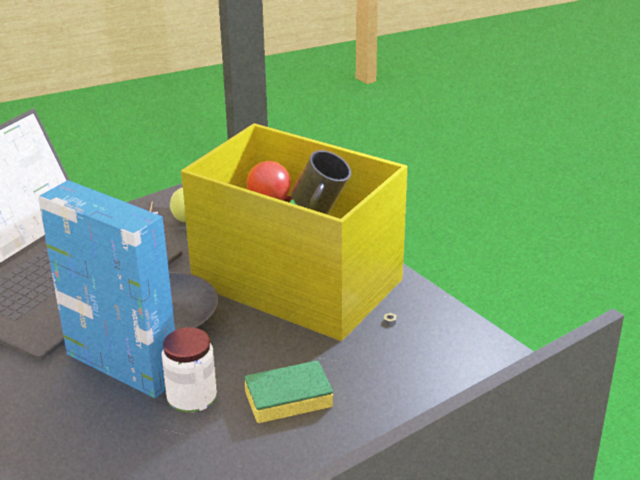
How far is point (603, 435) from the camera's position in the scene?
226.4 cm

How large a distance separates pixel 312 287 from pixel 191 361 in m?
0.254

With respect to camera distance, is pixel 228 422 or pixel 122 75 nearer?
pixel 228 422

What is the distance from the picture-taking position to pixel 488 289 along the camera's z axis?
2.749 meters

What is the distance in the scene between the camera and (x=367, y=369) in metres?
1.518

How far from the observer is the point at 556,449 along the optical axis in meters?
1.434

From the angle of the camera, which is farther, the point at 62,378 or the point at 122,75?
the point at 122,75

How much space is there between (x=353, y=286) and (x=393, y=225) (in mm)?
134

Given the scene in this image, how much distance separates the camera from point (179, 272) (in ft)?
5.505

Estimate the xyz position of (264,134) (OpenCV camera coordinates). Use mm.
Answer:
(-96, -182, 1728)

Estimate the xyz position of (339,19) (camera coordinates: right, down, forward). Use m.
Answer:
(0.083, -0.934, 4.247)

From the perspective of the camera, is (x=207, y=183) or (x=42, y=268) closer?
(x=207, y=183)

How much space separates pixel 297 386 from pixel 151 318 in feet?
0.755

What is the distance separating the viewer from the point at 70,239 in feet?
4.611

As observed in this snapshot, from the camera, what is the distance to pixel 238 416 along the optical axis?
143.3 centimetres

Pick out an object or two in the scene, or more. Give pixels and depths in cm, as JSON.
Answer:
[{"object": "box", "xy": [109, 283], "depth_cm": 139.9}, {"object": "mug", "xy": [318, 185], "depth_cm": 154.7}]

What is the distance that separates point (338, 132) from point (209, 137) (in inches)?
18.04

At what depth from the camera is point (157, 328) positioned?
4.658 feet
